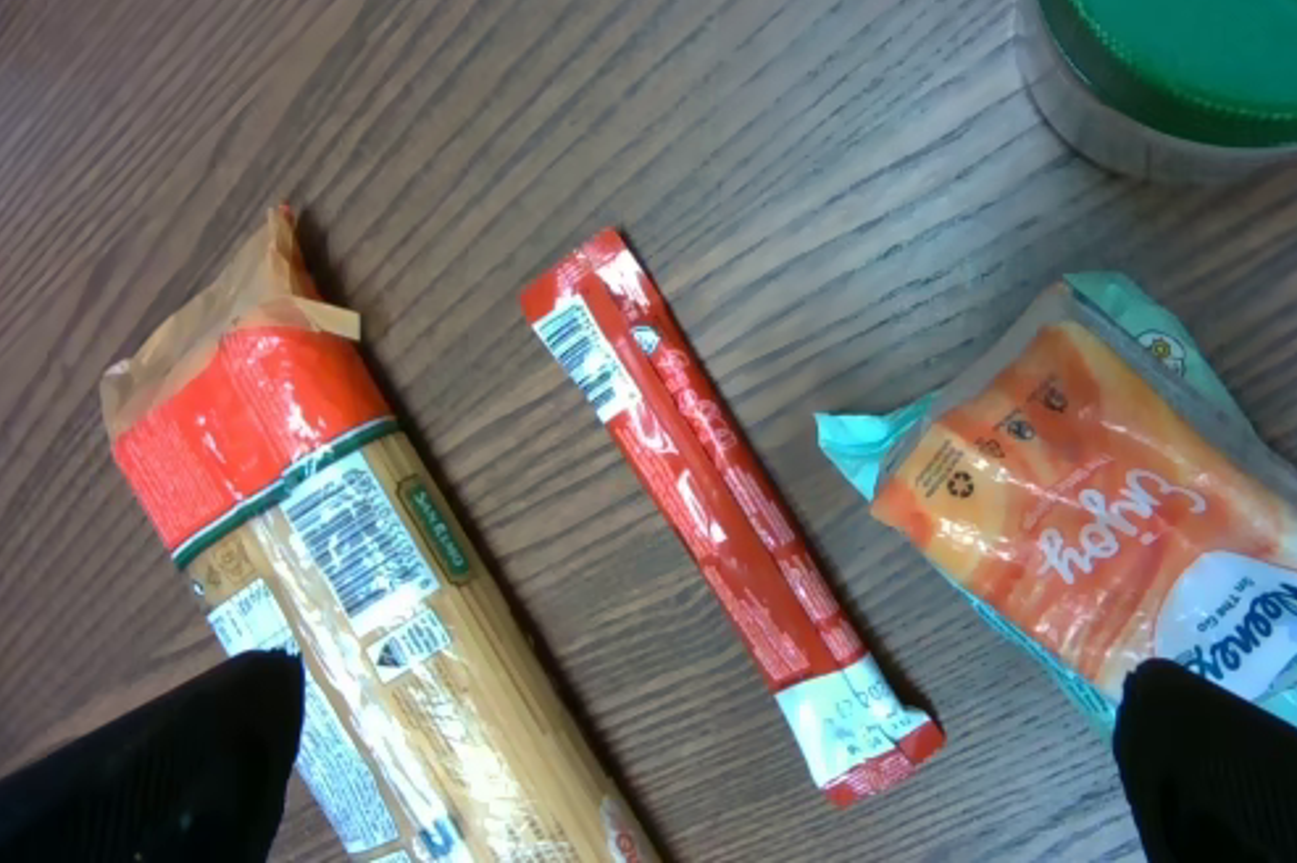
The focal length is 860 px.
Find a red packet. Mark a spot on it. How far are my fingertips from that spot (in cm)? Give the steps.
Where the fingertips would meet: at (711, 699), depth ≈ 9.5 cm
Red packet: at (595, 309), depth ≈ 22.0 cm
Ahead = object depth - fingertip depth = 22.0 - 9.5 = 12.5 cm
Right of the fingertips ≈ -3.0 cm
Down from the fingertips ≈ -5.4 cm
Straight-line distance = √(ahead² + right² + down²) = √(12.5² + (-3.0)² + (-5.4)²) = 13.9 cm
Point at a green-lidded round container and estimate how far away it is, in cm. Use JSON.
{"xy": [1237, 35], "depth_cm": 10.5}
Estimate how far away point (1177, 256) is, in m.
0.185
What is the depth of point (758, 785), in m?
0.234
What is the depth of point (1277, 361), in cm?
18.1
